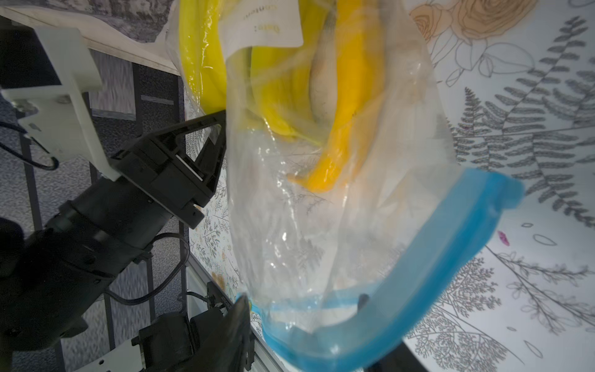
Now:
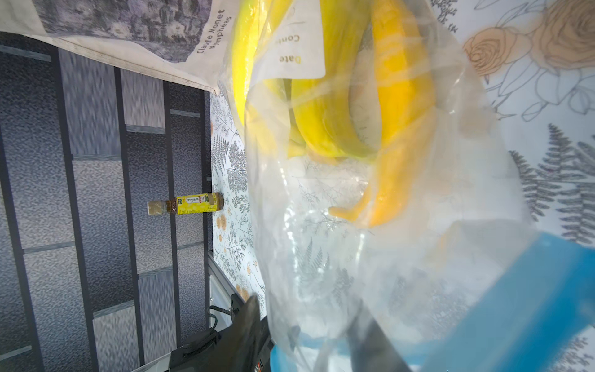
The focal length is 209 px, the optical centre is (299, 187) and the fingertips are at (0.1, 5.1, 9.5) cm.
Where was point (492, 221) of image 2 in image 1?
[433, 166]
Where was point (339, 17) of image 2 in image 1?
out of view
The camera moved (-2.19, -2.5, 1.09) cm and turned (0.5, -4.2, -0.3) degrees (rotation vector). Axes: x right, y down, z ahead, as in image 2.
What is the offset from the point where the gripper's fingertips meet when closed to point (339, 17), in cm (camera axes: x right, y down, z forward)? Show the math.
Match in image 1: out of view, so can't triangulate
Depth by eye: about 14.6 cm
Right of the camera: about 2.7 cm
Down from the camera: about -11.1 cm
From the fingertips = (right, down, depth) - fingertips = (2.7, -11.1, 14.6) - (0.1, 5.1, 9.5) = (2.6, -16.2, 5.1) cm
Is that point where the fingertips would close? no
